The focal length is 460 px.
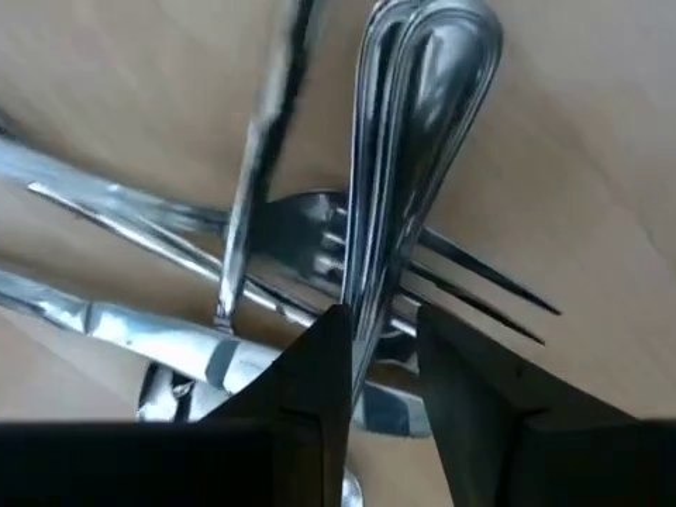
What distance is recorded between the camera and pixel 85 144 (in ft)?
0.360

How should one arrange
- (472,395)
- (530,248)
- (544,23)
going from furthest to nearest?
(530,248) → (544,23) → (472,395)

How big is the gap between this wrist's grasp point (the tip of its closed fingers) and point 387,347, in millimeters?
17

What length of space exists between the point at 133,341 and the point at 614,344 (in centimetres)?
13.3

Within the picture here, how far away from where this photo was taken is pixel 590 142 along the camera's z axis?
107 millimetres

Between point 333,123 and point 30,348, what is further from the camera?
point 30,348

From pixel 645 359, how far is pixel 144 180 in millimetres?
145

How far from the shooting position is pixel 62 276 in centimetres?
12.4

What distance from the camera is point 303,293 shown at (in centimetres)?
12.4

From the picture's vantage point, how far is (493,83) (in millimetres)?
102

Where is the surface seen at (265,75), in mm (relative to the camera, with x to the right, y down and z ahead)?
(-16, -40, 103)

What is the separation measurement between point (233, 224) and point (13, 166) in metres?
0.055

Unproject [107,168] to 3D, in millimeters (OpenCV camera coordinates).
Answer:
(-56, -21, 112)

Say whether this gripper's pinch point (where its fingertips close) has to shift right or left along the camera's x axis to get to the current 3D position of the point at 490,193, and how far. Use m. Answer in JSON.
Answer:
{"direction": "right", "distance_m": 0.027}

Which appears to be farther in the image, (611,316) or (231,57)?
(611,316)

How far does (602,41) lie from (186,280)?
0.114 meters

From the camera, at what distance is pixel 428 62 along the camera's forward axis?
97 mm

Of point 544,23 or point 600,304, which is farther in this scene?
point 600,304

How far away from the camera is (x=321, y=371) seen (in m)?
0.073

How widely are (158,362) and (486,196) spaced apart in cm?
9.7

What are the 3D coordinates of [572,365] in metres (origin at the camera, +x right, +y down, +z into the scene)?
(0.067, 0.032, 0.132)

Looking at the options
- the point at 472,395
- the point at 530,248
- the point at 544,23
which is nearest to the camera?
the point at 472,395

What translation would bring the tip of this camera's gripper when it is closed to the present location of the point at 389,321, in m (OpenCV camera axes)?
(0.003, -0.001, 0.013)

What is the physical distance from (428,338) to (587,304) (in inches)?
2.18

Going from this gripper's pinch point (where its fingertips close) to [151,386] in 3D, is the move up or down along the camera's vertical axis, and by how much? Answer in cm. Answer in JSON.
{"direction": "down", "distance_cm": 2.0}

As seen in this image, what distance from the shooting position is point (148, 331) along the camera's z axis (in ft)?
0.405

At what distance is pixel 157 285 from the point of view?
4.90 inches
